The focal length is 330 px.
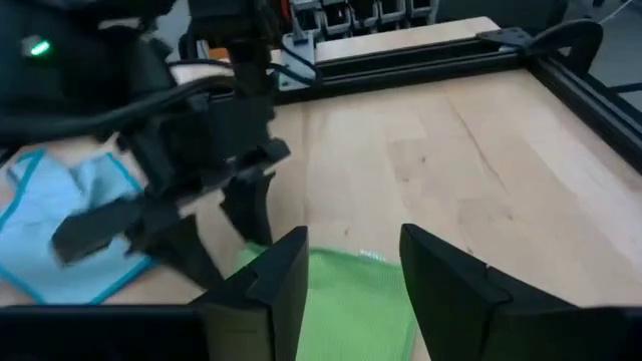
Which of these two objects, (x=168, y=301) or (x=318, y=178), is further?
(x=318, y=178)

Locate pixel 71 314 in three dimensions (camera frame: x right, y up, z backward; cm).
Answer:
(-2.7, -1.4, -3.5)

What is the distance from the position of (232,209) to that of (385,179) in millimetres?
149

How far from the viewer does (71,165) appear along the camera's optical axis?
1.327 ft

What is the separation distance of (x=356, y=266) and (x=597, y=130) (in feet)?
0.930

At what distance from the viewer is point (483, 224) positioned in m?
0.272

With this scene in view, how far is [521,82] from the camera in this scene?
0.405 m

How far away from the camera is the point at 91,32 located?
0.598 feet

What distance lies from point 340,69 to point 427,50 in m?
0.124

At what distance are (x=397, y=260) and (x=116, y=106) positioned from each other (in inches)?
8.80

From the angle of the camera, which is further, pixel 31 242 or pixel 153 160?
pixel 31 242

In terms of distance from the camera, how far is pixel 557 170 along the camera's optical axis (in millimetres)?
299

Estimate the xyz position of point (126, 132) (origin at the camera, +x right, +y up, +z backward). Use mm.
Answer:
(-117, 30, -193)

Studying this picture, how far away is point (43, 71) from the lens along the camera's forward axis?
6.27 inches

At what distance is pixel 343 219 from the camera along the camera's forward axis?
0.296 meters

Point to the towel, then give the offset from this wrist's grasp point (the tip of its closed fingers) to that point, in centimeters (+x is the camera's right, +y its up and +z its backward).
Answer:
[351, 302], offset (1.1, -7.0, -13.2)

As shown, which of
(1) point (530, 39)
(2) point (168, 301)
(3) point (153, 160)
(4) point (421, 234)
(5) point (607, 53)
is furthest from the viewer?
(5) point (607, 53)

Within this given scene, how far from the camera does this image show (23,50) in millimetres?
153
